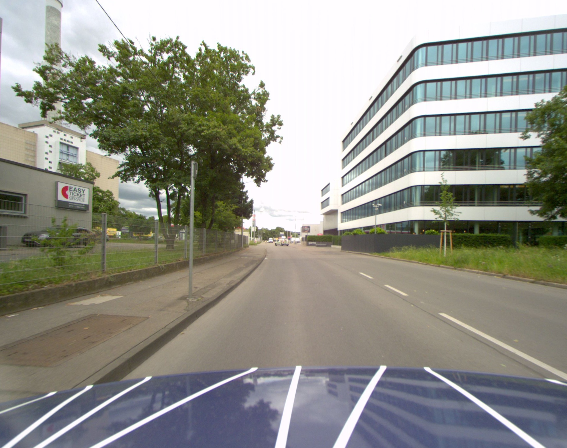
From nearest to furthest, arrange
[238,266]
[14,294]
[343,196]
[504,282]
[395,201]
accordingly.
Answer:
[14,294], [504,282], [238,266], [395,201], [343,196]

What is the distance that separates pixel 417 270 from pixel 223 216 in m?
18.2

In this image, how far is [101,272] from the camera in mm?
6521

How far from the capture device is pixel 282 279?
10281mm

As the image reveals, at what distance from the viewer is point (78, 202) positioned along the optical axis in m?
21.8

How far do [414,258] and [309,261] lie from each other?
713cm

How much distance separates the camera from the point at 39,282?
5448 mm

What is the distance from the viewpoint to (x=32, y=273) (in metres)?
6.48

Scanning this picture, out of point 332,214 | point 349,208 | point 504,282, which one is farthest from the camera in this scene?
point 332,214

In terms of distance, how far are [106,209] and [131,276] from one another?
50.7 metres

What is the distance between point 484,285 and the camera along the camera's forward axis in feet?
25.8

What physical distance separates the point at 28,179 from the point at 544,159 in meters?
33.4

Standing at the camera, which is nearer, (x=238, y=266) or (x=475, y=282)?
(x=475, y=282)

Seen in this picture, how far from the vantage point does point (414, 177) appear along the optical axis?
25276 millimetres

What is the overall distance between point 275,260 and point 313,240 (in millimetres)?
40547

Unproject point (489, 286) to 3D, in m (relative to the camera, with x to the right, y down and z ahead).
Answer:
(6.98, 2.09, 7.86)

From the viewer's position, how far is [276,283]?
944 centimetres

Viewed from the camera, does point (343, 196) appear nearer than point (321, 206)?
Yes

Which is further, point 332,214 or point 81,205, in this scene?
point 332,214

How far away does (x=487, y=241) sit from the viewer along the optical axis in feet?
68.5

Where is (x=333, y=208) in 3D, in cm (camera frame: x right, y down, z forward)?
(1198, -343, 5745)

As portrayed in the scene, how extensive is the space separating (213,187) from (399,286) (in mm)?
11642

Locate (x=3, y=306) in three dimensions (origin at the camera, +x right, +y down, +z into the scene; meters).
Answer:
(-4.53, 1.36, 4.32)
